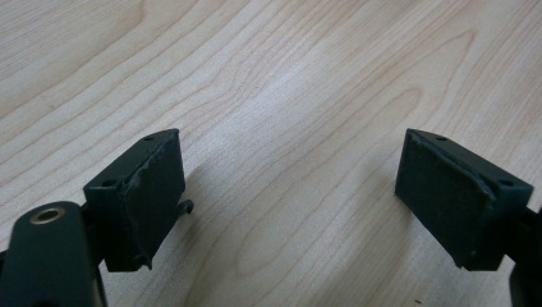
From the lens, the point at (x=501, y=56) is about 12.8 centimetres away.
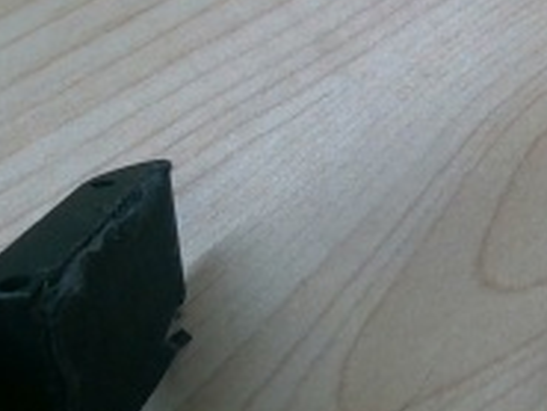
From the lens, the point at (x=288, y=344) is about 9.9 centimetres away.
